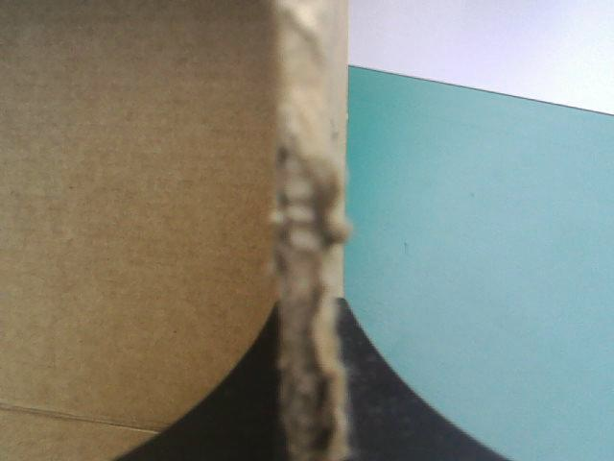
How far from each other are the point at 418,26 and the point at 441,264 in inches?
13.08

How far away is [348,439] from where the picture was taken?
0.064 m

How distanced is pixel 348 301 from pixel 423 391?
10.2 cm

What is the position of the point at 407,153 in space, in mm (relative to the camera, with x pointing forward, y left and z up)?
(530, -113, 62)

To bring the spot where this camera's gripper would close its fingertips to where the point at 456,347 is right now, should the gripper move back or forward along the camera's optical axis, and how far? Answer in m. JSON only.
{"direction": "forward", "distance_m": 0.298}

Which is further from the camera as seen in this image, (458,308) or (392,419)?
(458,308)

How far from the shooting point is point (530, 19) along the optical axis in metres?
0.594

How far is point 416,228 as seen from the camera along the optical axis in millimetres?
483

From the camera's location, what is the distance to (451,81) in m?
0.569

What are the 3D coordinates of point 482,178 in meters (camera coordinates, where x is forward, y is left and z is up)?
(0.500, -0.185, 0.032)

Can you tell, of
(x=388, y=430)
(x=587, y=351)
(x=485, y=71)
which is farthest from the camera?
(x=485, y=71)

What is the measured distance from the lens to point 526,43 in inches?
22.73

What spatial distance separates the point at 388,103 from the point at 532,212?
0.677 feet

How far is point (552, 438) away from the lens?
0.375 m

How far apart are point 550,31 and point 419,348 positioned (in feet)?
1.384

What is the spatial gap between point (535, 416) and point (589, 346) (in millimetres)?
77

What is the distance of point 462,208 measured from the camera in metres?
0.486

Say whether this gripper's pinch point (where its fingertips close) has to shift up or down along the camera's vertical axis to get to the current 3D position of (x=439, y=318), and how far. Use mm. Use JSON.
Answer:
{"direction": "down", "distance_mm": 68}

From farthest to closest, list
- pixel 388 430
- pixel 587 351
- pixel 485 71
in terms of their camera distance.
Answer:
pixel 485 71
pixel 587 351
pixel 388 430

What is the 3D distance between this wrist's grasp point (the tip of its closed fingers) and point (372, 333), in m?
0.331

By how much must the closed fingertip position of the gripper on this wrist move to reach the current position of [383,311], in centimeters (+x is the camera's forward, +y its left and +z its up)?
(32.4, -7.1, -6.5)

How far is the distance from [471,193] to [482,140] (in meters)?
0.070

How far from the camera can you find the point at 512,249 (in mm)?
457

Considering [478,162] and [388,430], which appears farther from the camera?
[478,162]

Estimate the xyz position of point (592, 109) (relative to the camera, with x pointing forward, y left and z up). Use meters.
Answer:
(0.520, -0.311, 0.108)

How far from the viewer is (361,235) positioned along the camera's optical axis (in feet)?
1.603

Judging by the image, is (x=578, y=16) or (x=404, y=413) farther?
(x=578, y=16)
